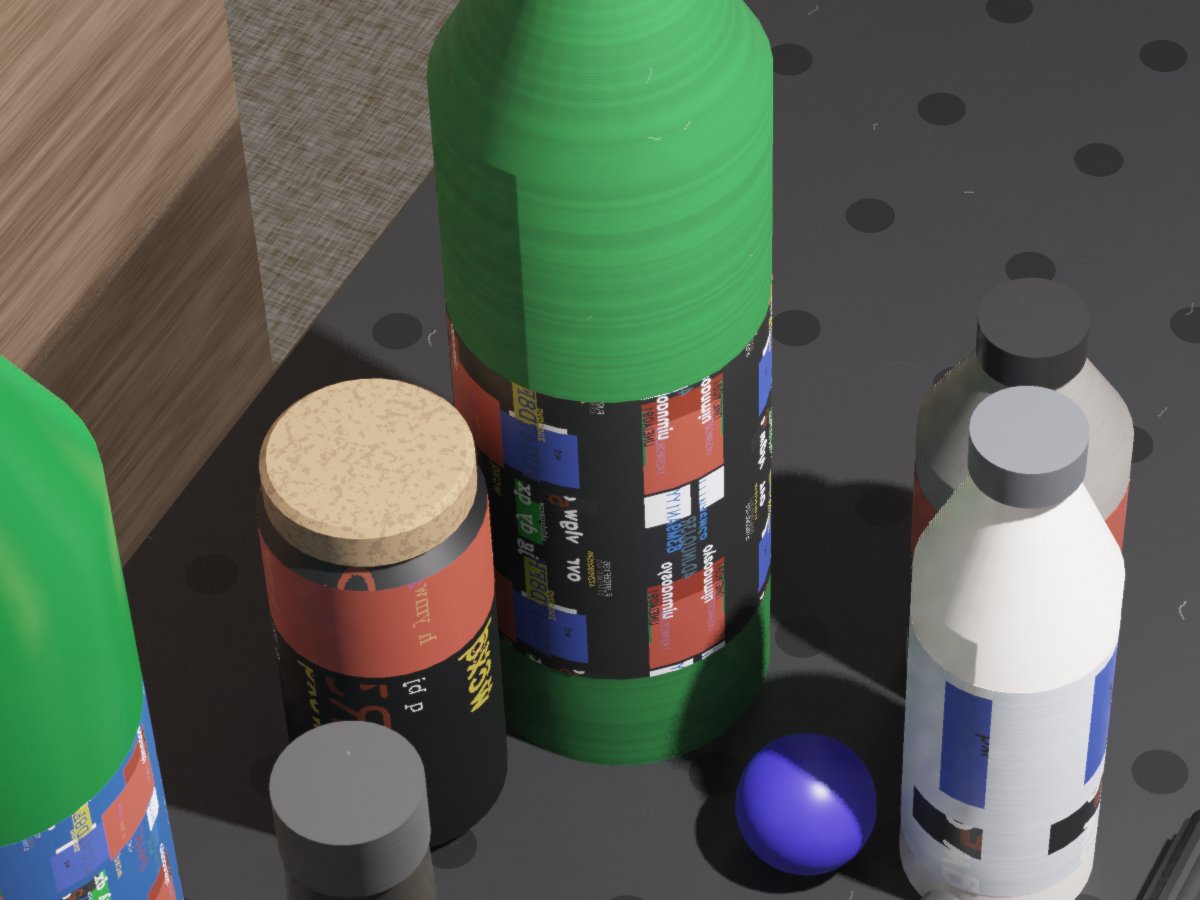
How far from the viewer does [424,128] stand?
2.670m

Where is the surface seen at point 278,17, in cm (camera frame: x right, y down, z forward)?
(-22.9, -30.8, 275.2)

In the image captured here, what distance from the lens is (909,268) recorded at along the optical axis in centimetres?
125.4

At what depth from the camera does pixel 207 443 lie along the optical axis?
6.728 ft

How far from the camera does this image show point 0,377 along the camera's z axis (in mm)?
863

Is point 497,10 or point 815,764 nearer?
point 497,10

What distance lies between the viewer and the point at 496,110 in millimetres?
951

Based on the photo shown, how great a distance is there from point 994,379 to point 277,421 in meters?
0.192

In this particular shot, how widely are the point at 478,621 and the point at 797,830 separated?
108mm

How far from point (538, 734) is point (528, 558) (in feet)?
0.260

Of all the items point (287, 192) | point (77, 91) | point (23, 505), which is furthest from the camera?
point (287, 192)

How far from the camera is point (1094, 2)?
1338mm

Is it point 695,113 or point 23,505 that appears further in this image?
point 695,113

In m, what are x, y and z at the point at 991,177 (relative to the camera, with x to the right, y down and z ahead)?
(0.130, -0.090, 1.281)

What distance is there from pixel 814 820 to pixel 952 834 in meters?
0.039

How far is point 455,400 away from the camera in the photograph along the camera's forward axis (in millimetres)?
1055

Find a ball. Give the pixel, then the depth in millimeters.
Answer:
[806, 804], 1065 millimeters

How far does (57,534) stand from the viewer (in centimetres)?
86.8
